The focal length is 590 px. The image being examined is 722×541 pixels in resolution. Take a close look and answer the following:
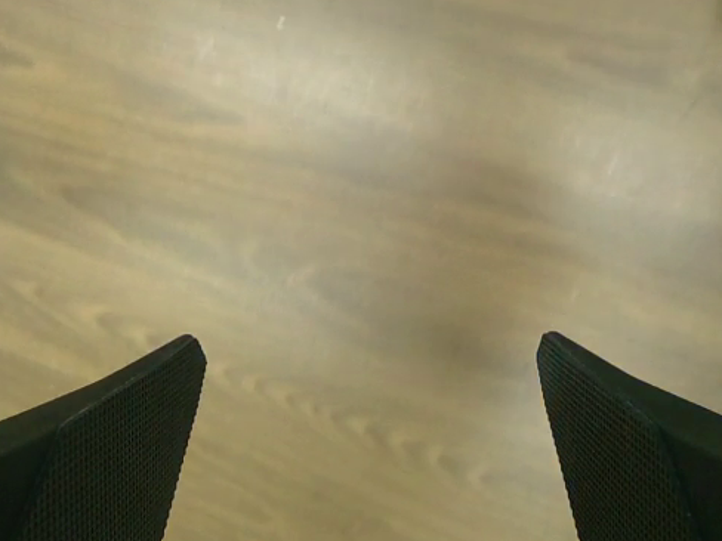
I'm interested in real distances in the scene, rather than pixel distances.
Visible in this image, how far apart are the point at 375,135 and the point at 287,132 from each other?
0.149 ft

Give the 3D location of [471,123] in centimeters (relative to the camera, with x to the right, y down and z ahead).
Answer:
(5.2, -6.9, 27.4)

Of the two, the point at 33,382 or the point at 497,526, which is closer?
the point at 497,526

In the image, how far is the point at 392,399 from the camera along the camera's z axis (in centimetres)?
30.4

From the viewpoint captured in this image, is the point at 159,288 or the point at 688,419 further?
the point at 159,288

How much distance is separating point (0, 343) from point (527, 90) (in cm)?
34.1

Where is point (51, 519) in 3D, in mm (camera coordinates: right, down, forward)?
(-45, 36, 87)

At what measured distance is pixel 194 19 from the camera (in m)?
0.303

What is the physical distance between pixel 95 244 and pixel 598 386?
306 millimetres

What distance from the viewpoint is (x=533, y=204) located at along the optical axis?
0.892 feet

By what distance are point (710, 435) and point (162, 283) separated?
0.979ft

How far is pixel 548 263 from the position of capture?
27.4 centimetres

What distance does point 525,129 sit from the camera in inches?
10.54

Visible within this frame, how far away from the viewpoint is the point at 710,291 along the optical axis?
25.7 centimetres

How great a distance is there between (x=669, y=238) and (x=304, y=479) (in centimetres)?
22.6

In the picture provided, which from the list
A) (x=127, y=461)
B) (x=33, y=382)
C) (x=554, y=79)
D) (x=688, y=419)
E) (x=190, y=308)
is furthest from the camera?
(x=33, y=382)

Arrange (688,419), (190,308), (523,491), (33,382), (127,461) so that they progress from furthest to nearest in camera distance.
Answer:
(33,382), (190,308), (523,491), (127,461), (688,419)

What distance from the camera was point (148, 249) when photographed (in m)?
0.330

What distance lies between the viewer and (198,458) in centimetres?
34.2

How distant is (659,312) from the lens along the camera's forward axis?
264mm

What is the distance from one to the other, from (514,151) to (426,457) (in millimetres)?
162

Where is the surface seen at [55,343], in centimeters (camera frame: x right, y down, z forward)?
(-18.3, 4.4, 35.7)

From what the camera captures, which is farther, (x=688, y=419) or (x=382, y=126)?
(x=382, y=126)
